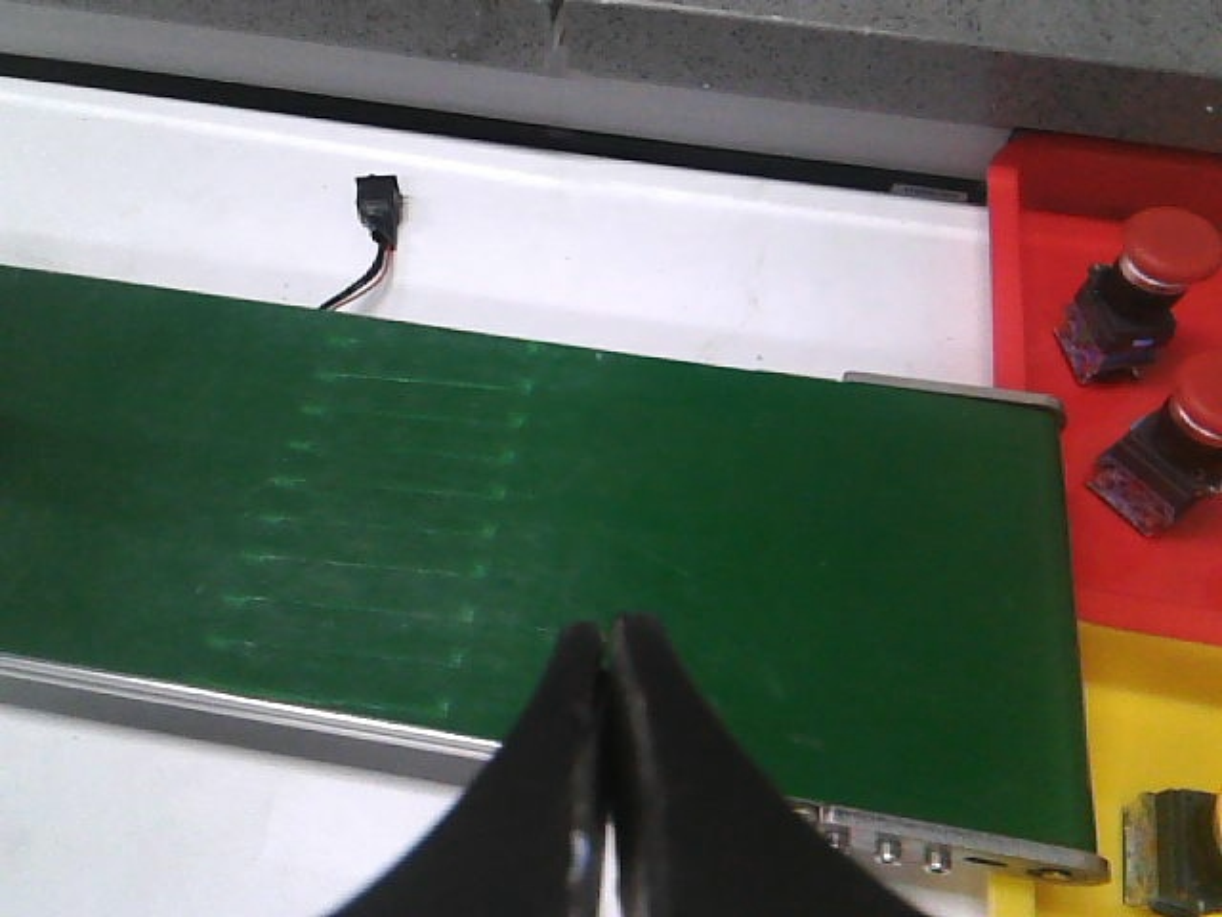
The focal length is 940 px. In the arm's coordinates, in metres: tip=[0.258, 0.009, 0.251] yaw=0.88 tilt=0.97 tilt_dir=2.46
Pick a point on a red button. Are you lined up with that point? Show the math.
Red button: pixel (1173, 243)
Spot straight below the gripper: below the image
Error right in the image ≈ 0.209 m
Error up in the image ≈ 0.225 m
Image right, in the arm's axes = (cos(yaw), sin(yaw)) = (cos(0.88), sin(0.88)) = (0.637, 0.771)
Image up, in the arm's axes = (-sin(yaw), cos(yaw)) = (-0.771, 0.637)
Move = error right × image right + error up × image up = 0.209 × (0.637, 0.771) + 0.225 × (-0.771, 0.637) = (-0.040, 0.304) m
Goal = tip + move = (0.258, 0.009) + (-0.040, 0.304) = (0.218, 0.313) m
Length of the move = √((-0.040)² + 0.304²) = 0.307 m
Lined up (within 0.02 m)? 0.307 ≥ 0.02, so no
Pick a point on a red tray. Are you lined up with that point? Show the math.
Red tray: pixel (1062, 191)
Spot straight below the gripper: below the image
Error right in the image ≈ 0.213 m
Error up in the image ≈ 0.319 m
Image right, in the arm's axes = (cos(yaw), sin(yaw)) = (cos(0.88), sin(0.88)) = (0.637, 0.771)
Image up, in the arm's axes = (-sin(yaw), cos(yaw)) = (-0.771, 0.637)
Move = error right × image right + error up × image up = 0.213 × (0.637, 0.771) + 0.319 × (-0.771, 0.637) = (-0.110, 0.367) m
Goal = tip + move = (0.258, 0.009) + (-0.110, 0.367) = (0.148, 0.376) m
Length of the move = √((-0.110)² + 0.367²) = 0.383 m
Lined up (within 0.02 m)? 0.383 ≥ 0.02, so no
